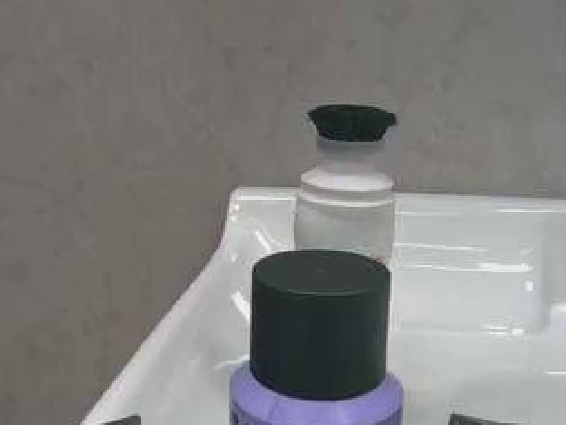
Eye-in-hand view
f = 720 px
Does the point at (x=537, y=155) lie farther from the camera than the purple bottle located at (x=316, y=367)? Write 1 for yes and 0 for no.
1

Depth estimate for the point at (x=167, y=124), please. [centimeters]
Around 52.3 cm.

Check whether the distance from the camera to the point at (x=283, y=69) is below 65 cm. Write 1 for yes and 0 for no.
1

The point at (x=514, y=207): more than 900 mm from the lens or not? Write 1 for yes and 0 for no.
0

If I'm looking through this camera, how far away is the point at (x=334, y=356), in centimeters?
Around 15.5 cm.

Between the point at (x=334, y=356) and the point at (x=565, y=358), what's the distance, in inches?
Around 12.3 in.

